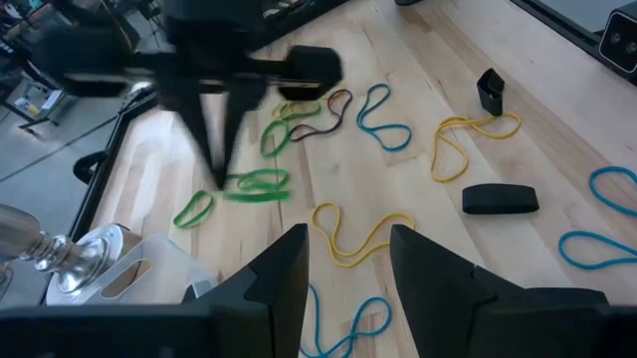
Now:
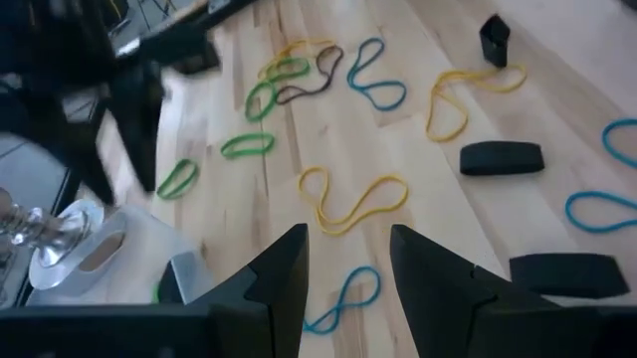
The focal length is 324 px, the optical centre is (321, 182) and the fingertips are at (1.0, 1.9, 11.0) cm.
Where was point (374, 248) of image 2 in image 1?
[384, 280]
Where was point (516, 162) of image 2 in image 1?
[513, 203]
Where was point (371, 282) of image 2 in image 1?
[382, 313]
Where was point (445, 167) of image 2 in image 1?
[449, 206]
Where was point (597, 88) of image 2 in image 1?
[583, 137]
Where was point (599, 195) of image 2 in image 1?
[589, 235]
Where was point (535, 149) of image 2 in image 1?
[530, 192]
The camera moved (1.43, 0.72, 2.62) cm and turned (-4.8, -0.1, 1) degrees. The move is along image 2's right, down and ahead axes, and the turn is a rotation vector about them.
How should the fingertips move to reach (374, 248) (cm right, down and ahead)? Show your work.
In image 1: (384, 280)
Lens distortion: small
With the camera's turn undone = (384, 280) rotated by (4.8, 0.1, -1) degrees = (385, 250)
Disparity in x = 385 − 374 = 11 px
Pixels from centre = 385 − 321 = 64 px
Depth = (focal length × move right − pixels from centre × move ahead) ÷ disparity = (324 × 1.43 − 64 × 2.62) ÷ 11 = (463.32 − 167.68) ÷ 11 = 295.64 ÷ 11 = 26.9 cm
Right of the camera = (x − centre x) × depth ÷ focal length = (374 − 321) × 26.9 ÷ 324 = 4.4 cm
Down from the camera = (y − centre y) × depth ÷ focal length = (248 − 182) × 26.9 ÷ 324 = 5.5 cm
From the fingertips = (right, down, depth) − fingertips = (4.4, 5.5, 26.9) − (1.0, 1.9, 11.0) = (3.4, 3.6, 15.9) cm
If I closed now, would that point be between the fingertips? no
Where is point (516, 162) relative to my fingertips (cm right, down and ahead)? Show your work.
In image 1: (513, 203)
Lens distortion: small, but the shift is too small to rely on once the turn is undone
Estimated depth ≈ 23.2 cm
Right of the camera = (x − centre x) × depth ÷ focal length = (516 − 321) × 23.2 ÷ 324 = 14.0 cm
Down from the camera = (y − centre y) × depth ÷ focal length = (162 − 182) × 23.2 ÷ 324 = -1.4 cm
From the fingertips = (right, down, depth) − fingertips = (14.0, -1.4, 23.2) − (1.0, 1.9, 11.0) = (13.0, -3.3, 12.2) cm
If I closed now, would that point be between the fingertips? no
